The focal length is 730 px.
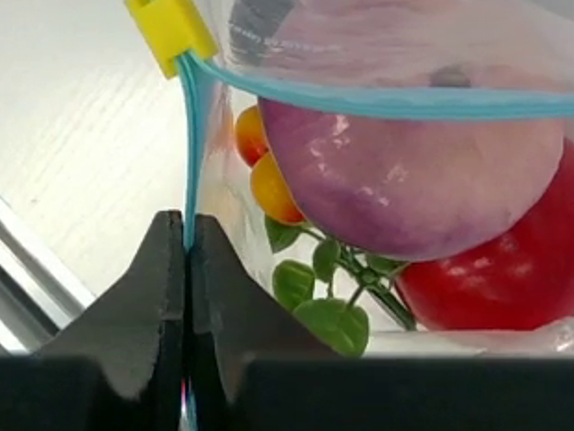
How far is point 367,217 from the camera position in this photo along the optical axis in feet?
0.613

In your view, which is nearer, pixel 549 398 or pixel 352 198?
pixel 549 398

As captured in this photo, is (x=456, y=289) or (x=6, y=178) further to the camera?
(x=6, y=178)

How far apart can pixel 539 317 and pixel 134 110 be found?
0.189m

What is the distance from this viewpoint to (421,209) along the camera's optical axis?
185mm

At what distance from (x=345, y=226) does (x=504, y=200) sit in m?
0.040

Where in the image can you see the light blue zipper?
[430,100]

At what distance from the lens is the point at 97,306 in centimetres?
9.6

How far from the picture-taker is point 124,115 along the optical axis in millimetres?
320

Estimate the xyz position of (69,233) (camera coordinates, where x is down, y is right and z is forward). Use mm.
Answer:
(9, -102, 333)

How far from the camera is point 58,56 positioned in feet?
1.056

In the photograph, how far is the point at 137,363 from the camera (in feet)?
0.251

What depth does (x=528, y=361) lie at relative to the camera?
37 millimetres

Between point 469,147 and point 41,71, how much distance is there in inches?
8.56

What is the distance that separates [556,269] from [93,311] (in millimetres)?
149

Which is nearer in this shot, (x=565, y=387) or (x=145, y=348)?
(x=565, y=387)

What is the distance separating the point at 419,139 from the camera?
184 mm

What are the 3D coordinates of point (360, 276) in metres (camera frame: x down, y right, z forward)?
(0.019, 0.022, 0.235)
